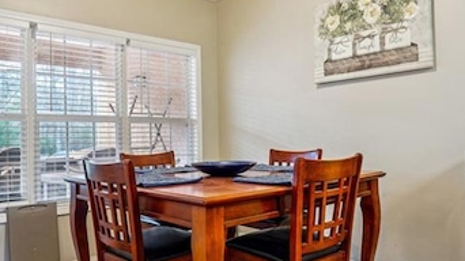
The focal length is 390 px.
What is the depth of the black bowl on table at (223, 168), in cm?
219.1
